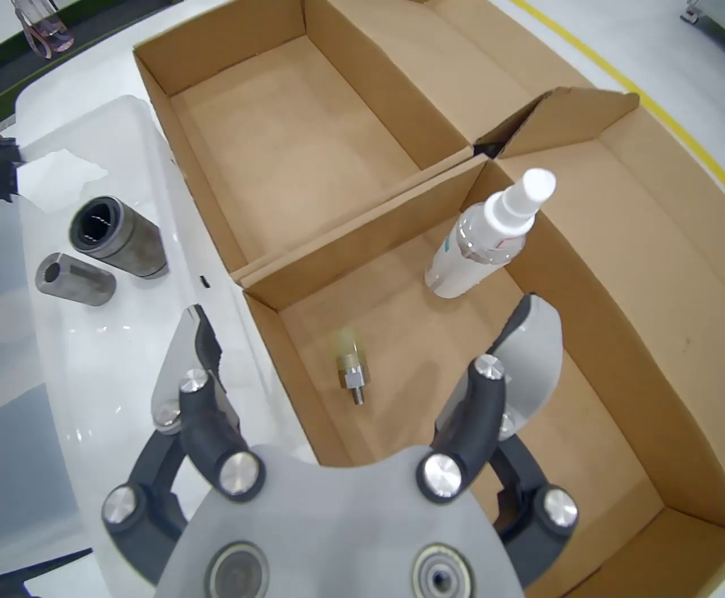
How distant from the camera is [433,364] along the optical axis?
22.5cm

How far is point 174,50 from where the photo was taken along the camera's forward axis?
29.1cm

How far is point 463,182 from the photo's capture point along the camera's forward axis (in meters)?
0.21

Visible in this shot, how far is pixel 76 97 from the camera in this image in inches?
13.79

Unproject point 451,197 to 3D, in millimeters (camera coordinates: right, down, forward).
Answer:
(83, -76, 224)

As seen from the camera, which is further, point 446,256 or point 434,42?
point 434,42

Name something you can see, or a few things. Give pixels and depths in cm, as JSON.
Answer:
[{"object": "small metal fitting", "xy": [352, 370], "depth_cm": 21.0}, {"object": "white spray bottle", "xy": [487, 237], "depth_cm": 14.2}]

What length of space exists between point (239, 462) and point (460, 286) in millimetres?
183

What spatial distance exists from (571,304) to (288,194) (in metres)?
0.27

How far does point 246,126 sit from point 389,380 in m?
0.32

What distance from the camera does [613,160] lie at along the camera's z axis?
26.9cm

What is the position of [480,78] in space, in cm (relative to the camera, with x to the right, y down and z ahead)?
(13.8, -22.6, 27.6)

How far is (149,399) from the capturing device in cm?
23.2

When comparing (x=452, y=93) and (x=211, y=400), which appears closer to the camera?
(x=211, y=400)

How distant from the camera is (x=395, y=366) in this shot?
0.23m

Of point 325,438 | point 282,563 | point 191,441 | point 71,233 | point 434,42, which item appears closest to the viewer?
point 282,563

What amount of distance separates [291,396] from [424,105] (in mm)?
256

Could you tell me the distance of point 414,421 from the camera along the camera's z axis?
0.21 m
